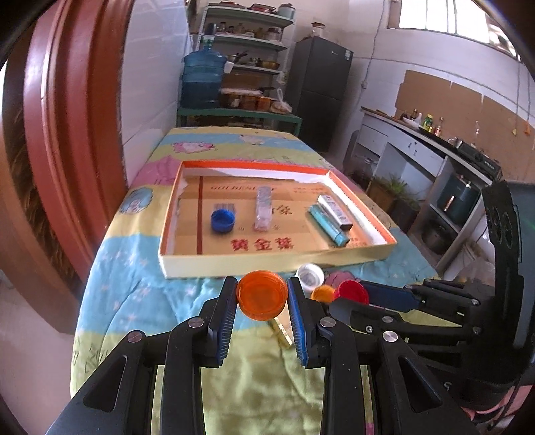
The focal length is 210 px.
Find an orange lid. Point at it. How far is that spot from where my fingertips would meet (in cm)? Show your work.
Where the fingertips would meet: pixel (263, 283), depth ≈ 13.1 cm
Orange lid: pixel (262, 292), depth ≈ 12.4 cm
Forward = object depth - fingertip depth = 12.4 - 13.1 = -0.7 cm
Right of the fingertips ≈ 0.0 cm
Down from the fingertips ≈ 0.4 cm
Straight-line distance = √(forward² + right² + down²) = √((-0.7)² + 0.0² + 0.4²) = 0.8 cm
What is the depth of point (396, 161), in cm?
135.5
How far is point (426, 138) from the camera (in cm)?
87.1
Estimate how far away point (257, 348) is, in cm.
15.3
